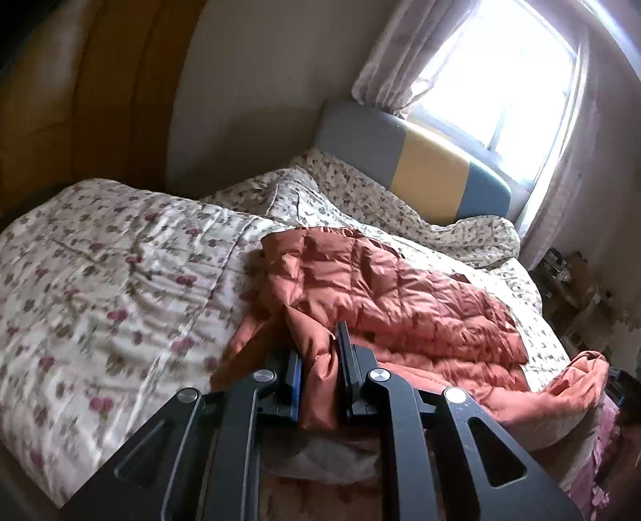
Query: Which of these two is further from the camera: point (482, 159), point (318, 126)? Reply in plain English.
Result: The farther one is point (482, 159).
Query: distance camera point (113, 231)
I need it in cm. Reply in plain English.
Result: Approximately 32.2 cm.
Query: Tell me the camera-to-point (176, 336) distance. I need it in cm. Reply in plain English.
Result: It's about 23.5 cm away.
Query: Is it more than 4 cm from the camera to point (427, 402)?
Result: yes
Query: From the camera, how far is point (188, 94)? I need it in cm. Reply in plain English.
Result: About 107.8 cm from the camera.
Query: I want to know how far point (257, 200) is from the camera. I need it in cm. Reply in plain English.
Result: It's roughly 67.5 cm from the lens.
